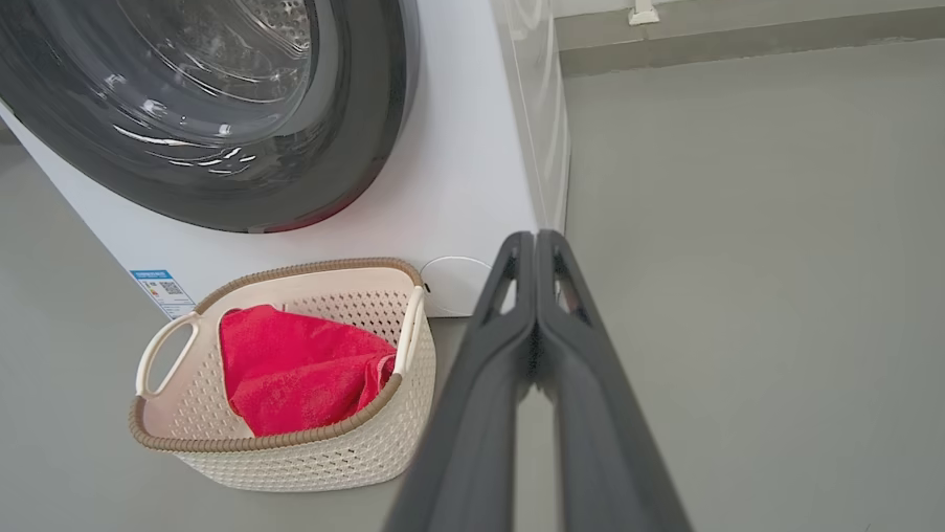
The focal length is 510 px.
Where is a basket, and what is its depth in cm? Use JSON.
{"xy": [363, 292], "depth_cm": 63.8}
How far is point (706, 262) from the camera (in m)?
0.710
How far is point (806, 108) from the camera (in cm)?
98.8
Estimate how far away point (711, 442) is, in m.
0.505
